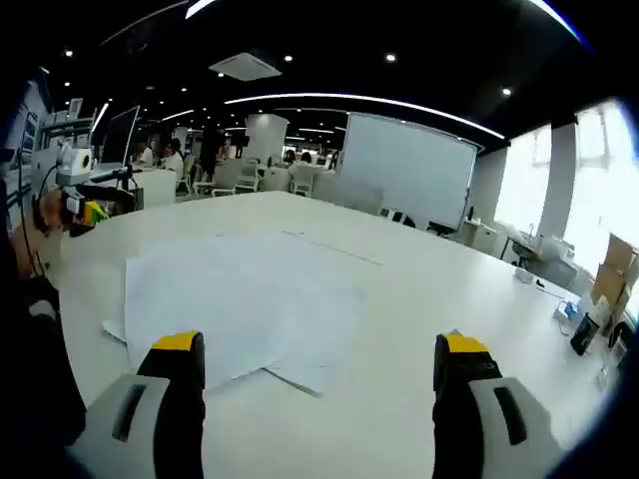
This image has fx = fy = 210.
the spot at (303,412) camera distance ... 145 mm.
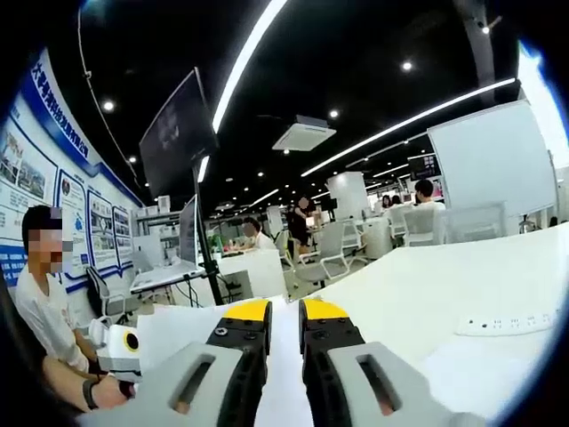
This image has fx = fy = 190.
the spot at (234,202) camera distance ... 5189 mm.
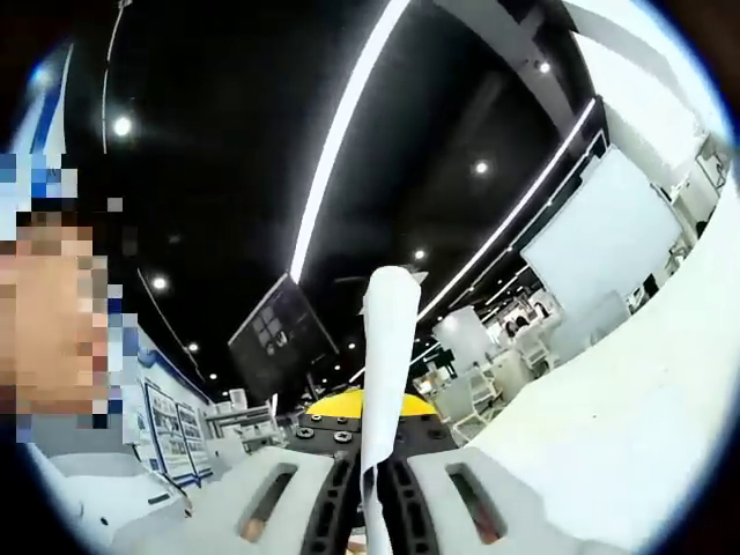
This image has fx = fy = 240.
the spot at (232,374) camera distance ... 4396 mm.
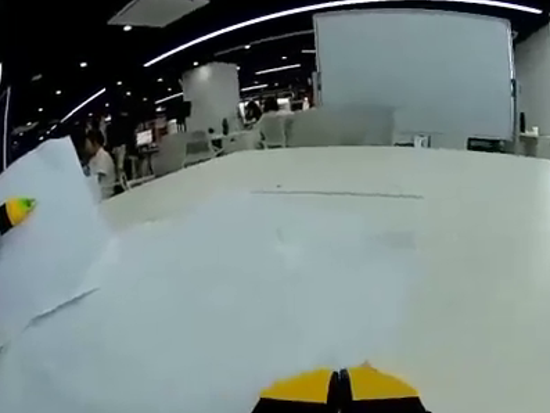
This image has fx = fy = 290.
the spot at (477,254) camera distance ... 205 mm.
